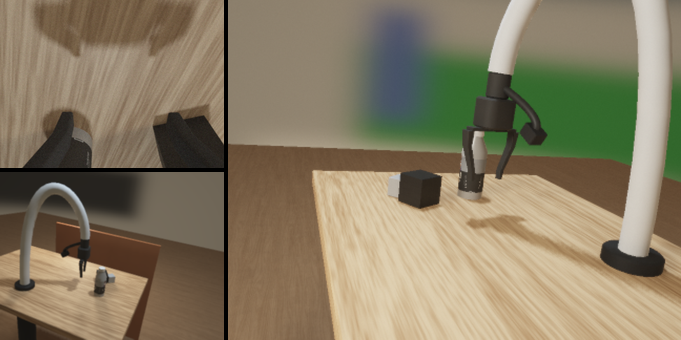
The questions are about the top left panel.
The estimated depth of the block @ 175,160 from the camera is seven inches.
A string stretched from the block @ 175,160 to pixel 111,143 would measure three inches.
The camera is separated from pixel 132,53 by seven inches.
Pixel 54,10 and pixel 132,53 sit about three inches from each other.
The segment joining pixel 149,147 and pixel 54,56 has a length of six inches.
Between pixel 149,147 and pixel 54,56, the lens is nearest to pixel 54,56.
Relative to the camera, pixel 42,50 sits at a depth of six inches.
